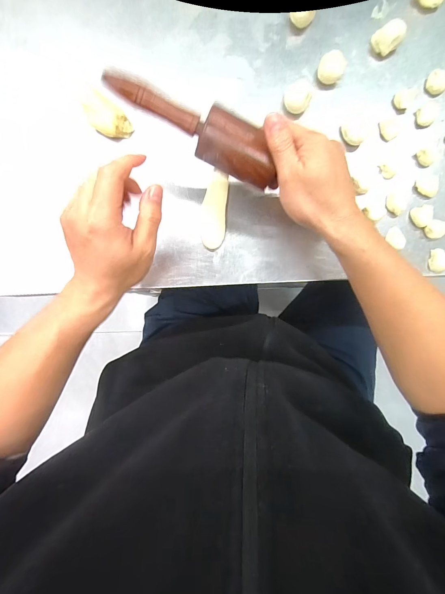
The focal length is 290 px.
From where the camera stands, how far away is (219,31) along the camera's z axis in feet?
1.344

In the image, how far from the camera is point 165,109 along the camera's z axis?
11.63 inches

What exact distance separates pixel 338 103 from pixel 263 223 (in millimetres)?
201

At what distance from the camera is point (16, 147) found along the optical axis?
41.2 cm

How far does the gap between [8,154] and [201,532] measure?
0.513m

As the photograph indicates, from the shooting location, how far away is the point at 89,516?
17.1 cm

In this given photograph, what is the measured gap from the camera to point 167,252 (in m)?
0.402

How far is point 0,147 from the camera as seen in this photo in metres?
0.411

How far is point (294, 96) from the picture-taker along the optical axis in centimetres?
39.3

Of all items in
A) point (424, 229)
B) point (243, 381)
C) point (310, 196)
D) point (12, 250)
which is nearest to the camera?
point (243, 381)

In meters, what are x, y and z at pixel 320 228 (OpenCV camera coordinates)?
(0.098, -0.068, 0.289)

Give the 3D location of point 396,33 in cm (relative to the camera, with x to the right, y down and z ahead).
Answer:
(22.9, -34.7, 38.3)

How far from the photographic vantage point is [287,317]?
60.9 centimetres

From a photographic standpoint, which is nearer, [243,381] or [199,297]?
[243,381]

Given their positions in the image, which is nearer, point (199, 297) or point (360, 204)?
point (360, 204)

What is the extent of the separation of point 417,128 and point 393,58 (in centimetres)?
10.6

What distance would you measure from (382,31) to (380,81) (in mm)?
60

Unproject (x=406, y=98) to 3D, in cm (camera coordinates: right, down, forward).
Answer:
(25.4, -27.5, 40.0)

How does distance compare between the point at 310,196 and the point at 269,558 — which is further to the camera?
the point at 310,196

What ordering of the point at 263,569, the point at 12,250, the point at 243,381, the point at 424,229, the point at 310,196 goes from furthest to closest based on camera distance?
the point at 12,250, the point at 424,229, the point at 310,196, the point at 243,381, the point at 263,569

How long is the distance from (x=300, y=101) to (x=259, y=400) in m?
0.393

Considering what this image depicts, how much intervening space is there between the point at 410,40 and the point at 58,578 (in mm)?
659

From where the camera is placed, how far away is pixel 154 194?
0.270m
